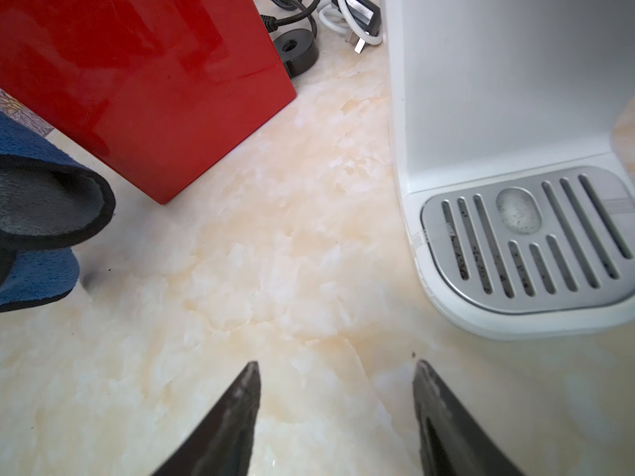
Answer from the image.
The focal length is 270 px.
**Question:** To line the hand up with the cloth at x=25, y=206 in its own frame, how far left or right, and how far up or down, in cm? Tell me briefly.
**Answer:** Shift 18.3 cm left and 2.9 cm up.

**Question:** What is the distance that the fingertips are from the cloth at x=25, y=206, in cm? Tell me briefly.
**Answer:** I estimate 20.2 cm.

